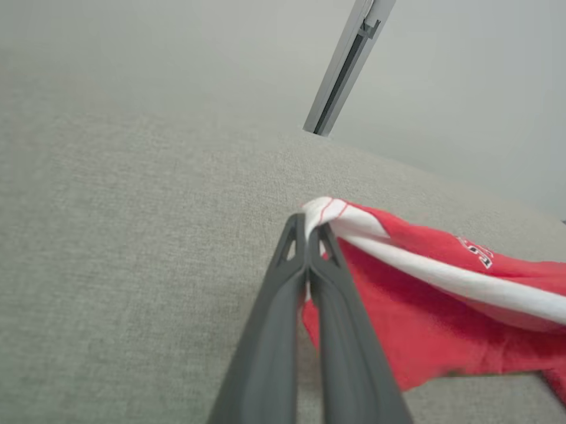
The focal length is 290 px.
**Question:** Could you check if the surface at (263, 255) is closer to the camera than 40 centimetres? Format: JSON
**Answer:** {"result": true}

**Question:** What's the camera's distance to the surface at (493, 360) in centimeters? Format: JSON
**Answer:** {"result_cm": 18}

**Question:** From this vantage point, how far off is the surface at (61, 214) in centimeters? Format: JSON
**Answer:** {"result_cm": 17}

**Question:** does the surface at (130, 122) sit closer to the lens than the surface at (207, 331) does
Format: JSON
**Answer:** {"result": false}

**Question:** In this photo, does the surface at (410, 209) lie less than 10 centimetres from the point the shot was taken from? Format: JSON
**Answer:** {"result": false}

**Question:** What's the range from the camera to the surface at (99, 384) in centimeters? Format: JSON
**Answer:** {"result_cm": 12}

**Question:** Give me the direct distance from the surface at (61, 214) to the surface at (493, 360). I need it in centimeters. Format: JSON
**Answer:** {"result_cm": 28}

